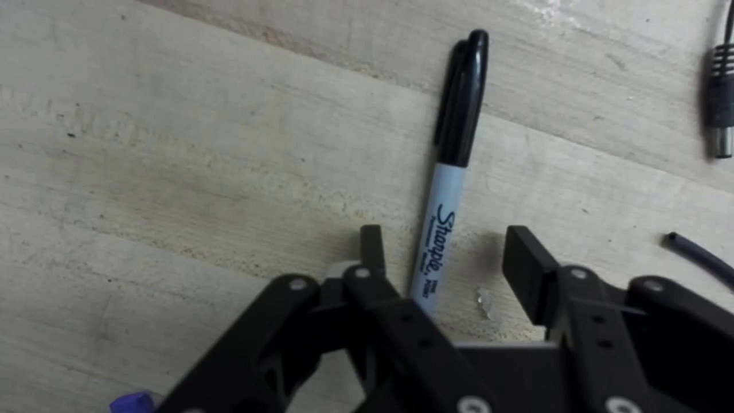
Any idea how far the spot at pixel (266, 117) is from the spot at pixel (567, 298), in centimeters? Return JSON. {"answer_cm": 12.3}
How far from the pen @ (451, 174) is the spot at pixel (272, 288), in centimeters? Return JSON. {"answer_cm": 8.2}
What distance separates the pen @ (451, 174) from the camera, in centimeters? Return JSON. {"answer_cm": 16.0}
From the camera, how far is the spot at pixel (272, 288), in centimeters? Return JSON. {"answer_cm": 11.4}
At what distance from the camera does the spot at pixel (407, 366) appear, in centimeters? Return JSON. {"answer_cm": 8.1}
